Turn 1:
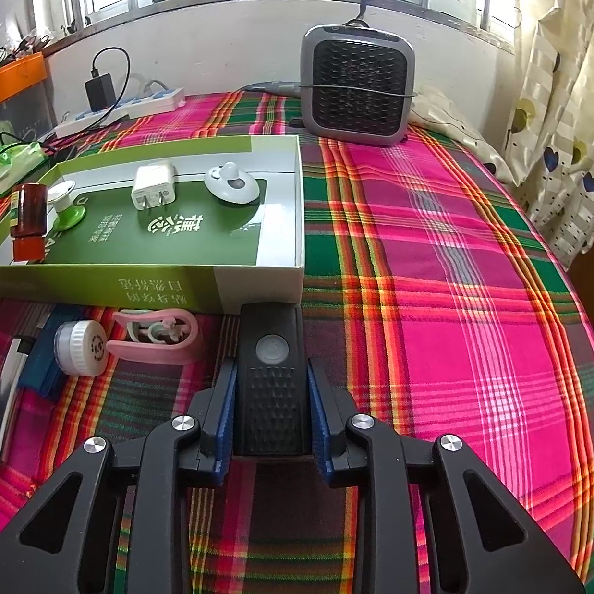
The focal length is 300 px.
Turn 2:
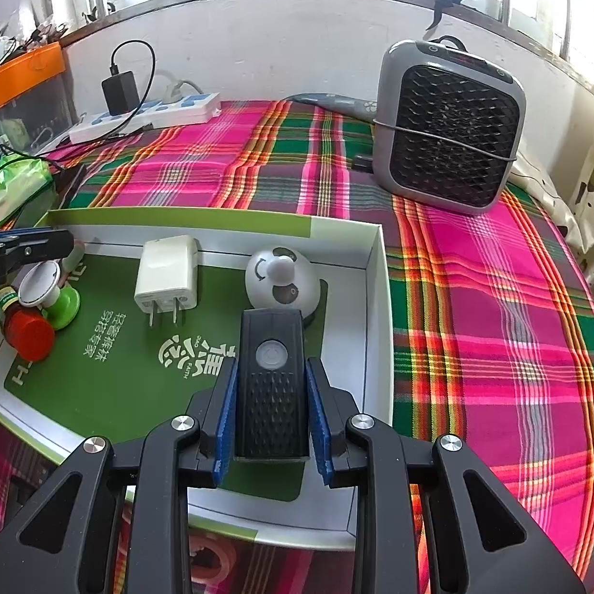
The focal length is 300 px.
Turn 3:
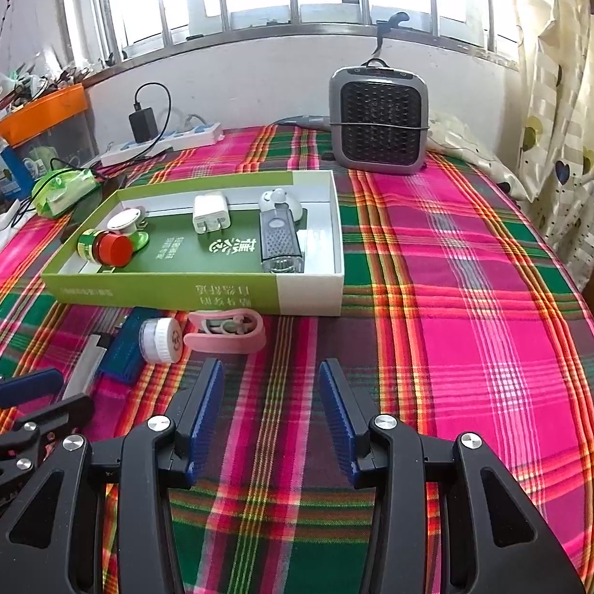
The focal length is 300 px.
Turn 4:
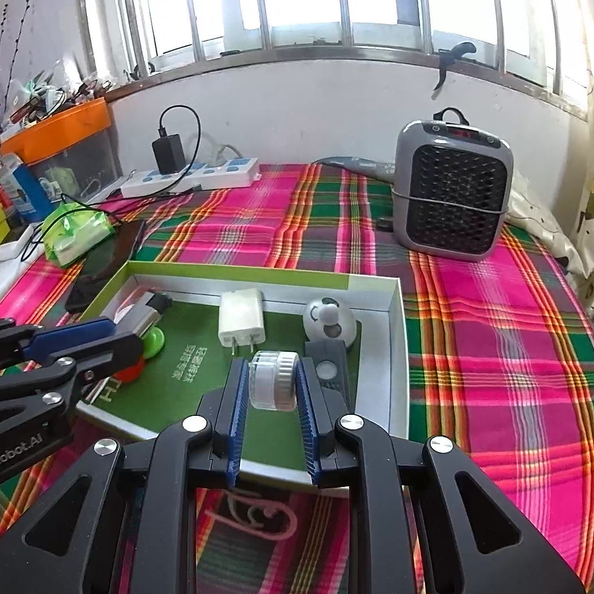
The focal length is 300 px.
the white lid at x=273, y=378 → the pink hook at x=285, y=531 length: 86 millimeters.
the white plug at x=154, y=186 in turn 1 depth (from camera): 195 millimeters.
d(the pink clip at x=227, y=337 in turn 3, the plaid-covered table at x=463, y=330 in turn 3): 148 millimeters.
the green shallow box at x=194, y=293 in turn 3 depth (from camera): 180 millimeters.
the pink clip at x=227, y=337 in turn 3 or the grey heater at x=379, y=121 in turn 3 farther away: The grey heater.
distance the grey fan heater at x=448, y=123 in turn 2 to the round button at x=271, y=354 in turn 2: 190 millimeters.
